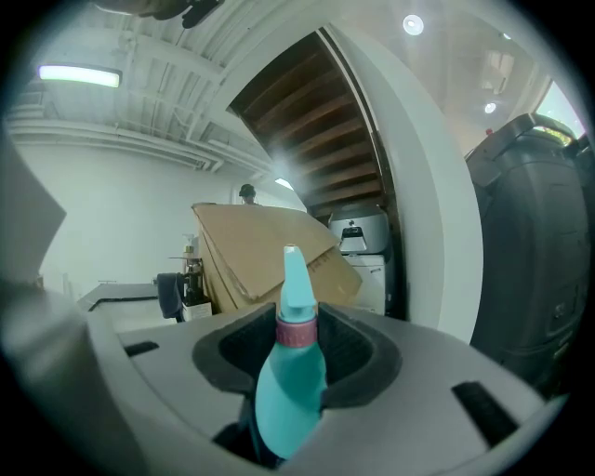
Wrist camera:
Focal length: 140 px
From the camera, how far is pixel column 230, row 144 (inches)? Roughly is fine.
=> 75
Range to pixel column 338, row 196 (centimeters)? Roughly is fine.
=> 196
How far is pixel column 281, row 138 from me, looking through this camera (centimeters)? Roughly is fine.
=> 148
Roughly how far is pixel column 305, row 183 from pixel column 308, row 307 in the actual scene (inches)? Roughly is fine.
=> 85
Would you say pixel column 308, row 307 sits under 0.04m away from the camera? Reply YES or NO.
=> NO.
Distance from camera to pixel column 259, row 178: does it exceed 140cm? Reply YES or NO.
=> YES.
